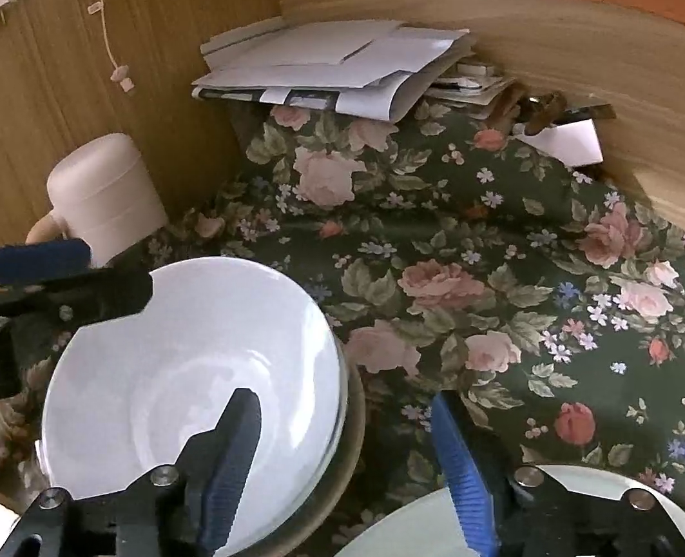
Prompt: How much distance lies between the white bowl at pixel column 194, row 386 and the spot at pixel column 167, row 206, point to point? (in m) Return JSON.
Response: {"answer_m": 0.221}

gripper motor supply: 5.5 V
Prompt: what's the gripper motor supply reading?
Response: 5.5 V

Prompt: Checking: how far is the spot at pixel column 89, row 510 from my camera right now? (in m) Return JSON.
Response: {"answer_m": 0.062}

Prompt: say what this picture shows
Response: A gripper's fingers are over a dark floral cloth with stacked bowls, an upturned light-coloured mug and a pile of papers on it.

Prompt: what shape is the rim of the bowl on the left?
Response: The rim is round.

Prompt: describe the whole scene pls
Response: A dark green cloth with pink and red flowers covers a surface next to wood-grain panels. Stacked bowls sit on the left with a pale mug behind them, papers are piled at the back, and part of a pale round dish shows at the bottom right. Black and blue gripper parts reach in from the left and bottom edges.

